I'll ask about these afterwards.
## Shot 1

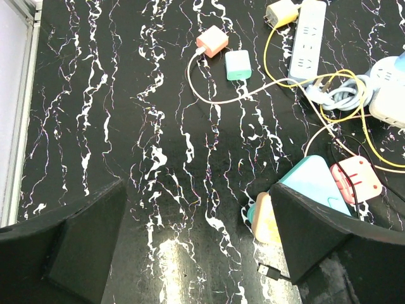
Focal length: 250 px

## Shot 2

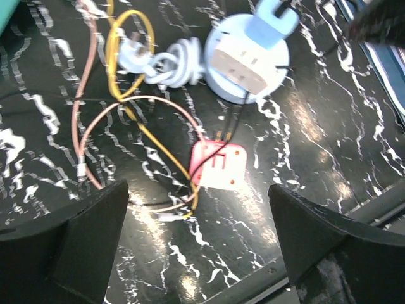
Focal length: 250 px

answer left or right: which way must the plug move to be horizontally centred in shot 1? left
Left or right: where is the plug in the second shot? left
